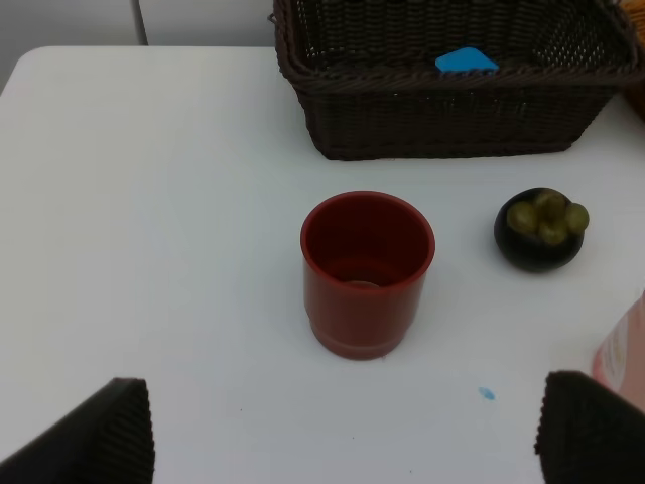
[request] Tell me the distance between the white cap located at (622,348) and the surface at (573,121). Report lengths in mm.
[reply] 222 millimetres.
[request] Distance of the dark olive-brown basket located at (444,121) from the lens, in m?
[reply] 0.519 metres.
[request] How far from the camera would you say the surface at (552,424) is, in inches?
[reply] 4.2 inches.
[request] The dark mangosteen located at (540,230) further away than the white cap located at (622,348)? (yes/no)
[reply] Yes.
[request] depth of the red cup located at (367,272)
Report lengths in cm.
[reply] 46.1 centimetres.
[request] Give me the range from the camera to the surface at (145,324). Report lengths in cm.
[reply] 44.7 centimetres.
